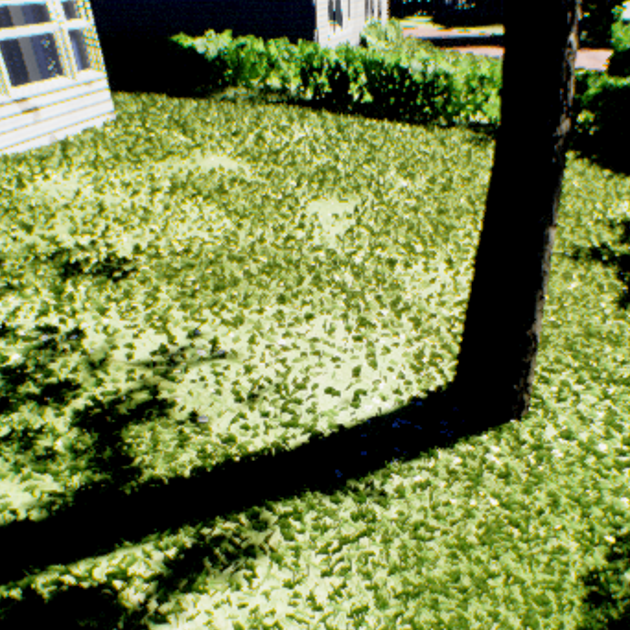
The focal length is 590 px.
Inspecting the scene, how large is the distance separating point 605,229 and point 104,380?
955 centimetres

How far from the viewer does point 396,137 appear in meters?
15.9

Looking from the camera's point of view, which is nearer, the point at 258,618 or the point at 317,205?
the point at 258,618

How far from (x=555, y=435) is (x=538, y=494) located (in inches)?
40.4

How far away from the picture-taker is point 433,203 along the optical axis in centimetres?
1196

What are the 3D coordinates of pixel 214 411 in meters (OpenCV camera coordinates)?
(-1.01, 1.00, 5.89)

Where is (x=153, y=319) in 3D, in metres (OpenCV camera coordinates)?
(-1.98, 0.11, 7.45)

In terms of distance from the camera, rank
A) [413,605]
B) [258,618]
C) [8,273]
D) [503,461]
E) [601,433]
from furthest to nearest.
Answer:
[8,273]
[601,433]
[503,461]
[413,605]
[258,618]

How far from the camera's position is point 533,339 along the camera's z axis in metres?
5.84

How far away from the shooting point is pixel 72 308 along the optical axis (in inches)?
296

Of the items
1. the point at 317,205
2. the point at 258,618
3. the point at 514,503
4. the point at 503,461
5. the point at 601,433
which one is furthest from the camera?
the point at 317,205

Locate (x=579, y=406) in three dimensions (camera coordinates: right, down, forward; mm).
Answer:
(3024, 1062, 6539)

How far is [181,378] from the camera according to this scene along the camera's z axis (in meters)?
6.44

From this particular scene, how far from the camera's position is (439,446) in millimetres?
5792

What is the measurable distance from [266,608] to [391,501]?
152 centimetres

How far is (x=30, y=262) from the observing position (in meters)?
8.71

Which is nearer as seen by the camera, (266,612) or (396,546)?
(266,612)

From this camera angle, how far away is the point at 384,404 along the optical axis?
6.33 meters

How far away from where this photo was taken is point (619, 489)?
5299 mm

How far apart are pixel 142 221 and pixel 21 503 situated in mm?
6156

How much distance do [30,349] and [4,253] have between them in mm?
2724

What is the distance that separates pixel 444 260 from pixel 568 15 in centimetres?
515
